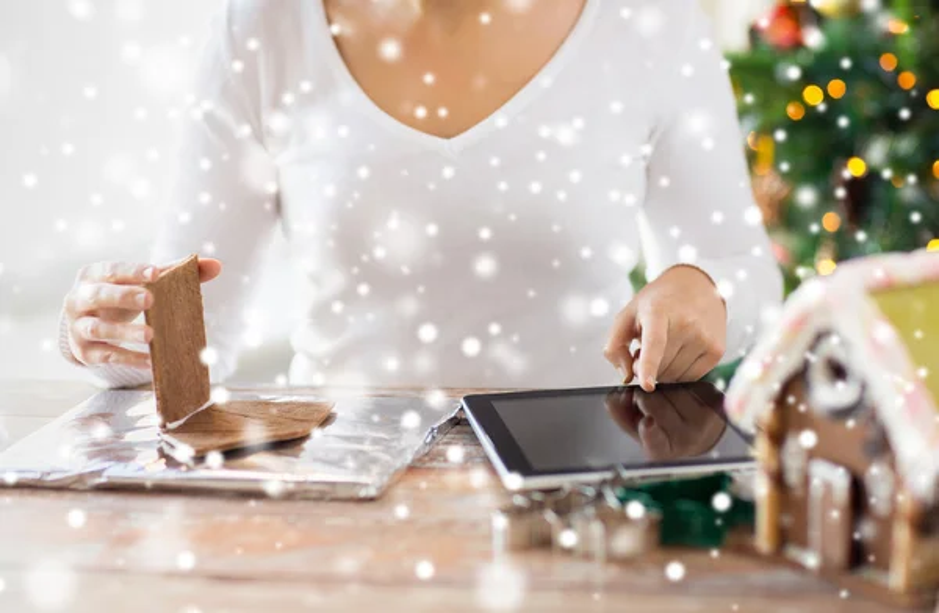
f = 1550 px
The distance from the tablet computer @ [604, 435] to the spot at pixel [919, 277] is 31.9 cm.
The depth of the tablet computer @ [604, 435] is 128.9 cm.
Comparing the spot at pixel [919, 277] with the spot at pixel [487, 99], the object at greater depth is the spot at pixel [487, 99].
